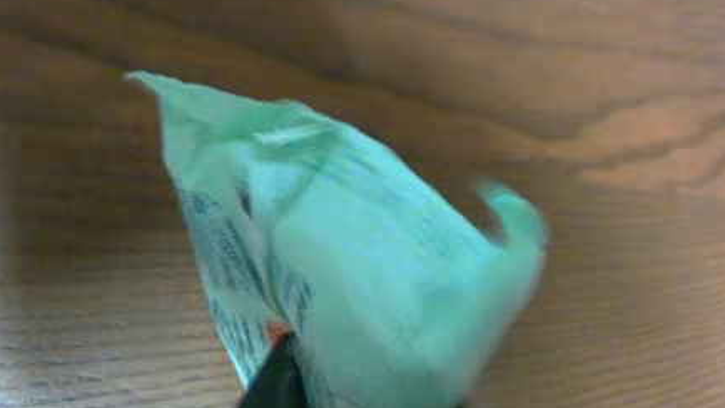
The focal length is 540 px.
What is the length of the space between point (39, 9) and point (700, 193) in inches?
11.78

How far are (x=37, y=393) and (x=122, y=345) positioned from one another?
0.020 meters

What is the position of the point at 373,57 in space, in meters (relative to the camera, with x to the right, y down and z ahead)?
(0.003, -0.047, 0.173)

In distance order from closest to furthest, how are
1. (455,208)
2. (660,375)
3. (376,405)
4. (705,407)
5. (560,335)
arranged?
(376,405)
(455,208)
(560,335)
(660,375)
(705,407)

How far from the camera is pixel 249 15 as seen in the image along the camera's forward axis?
150 millimetres

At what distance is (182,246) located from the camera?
140 mm

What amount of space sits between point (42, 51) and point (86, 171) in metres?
0.030

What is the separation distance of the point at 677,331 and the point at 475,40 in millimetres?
176

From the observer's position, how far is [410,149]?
18.1cm

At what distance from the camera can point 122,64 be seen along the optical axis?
0.132 metres

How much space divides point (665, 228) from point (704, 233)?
35 millimetres

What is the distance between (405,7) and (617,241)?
0.142 meters

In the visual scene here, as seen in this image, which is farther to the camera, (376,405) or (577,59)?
(577,59)

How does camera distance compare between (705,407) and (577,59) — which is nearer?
(577,59)

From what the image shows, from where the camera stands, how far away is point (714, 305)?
0.287m

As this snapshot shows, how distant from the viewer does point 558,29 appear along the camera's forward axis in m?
0.225

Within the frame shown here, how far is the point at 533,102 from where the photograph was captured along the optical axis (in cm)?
21.5

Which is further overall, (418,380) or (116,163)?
(116,163)

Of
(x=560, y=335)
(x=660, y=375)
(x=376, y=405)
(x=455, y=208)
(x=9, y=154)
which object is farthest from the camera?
(x=660, y=375)

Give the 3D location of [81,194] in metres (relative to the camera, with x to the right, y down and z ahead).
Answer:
(-0.068, -0.002, 0.127)

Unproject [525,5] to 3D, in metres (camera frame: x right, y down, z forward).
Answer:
(0.064, -0.079, 0.214)

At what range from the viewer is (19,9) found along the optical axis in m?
0.119

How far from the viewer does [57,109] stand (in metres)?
0.124
